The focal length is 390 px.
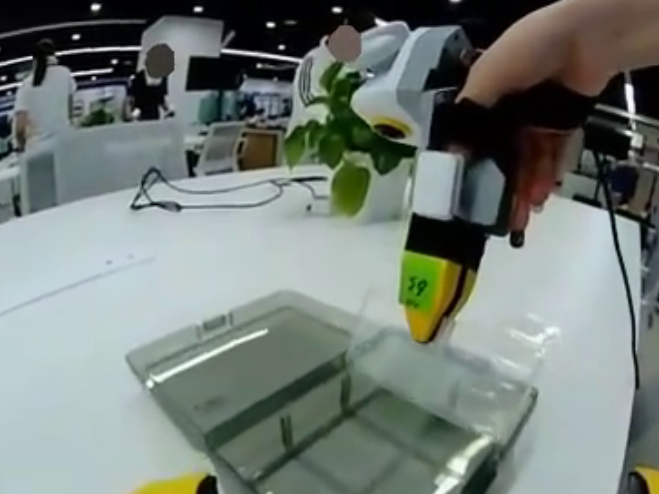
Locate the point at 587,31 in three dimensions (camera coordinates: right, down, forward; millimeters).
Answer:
(123, -122, 145)

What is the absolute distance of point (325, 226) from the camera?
671 mm

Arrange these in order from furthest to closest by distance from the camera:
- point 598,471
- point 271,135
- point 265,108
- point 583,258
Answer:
point 265,108 → point 271,135 → point 583,258 → point 598,471

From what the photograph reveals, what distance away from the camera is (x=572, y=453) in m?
0.193

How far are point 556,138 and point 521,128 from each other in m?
0.034

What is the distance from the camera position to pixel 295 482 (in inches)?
7.23

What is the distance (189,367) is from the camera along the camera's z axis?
0.798ft

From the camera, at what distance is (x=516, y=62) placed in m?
0.164

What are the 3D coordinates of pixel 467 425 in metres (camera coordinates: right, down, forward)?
(0.089, 0.119, 0.224)

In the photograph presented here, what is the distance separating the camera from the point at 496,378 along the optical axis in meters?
0.211

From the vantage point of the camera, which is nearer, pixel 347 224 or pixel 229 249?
pixel 229 249

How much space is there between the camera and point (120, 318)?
1.133 feet

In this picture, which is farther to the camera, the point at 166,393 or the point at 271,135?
the point at 271,135

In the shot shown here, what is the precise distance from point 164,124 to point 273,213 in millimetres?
673

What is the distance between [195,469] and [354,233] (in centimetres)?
49.4

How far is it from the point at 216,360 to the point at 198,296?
0.158 m

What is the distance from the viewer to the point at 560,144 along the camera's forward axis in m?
0.201

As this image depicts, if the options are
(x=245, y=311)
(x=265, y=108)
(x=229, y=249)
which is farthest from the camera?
(x=265, y=108)

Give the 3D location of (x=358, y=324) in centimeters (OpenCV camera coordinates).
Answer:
(2.2, 5.9, 29.0)

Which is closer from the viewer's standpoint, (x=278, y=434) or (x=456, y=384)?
(x=278, y=434)

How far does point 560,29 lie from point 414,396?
0.835 feet

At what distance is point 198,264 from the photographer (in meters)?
0.484

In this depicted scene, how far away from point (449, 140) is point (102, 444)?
276 millimetres
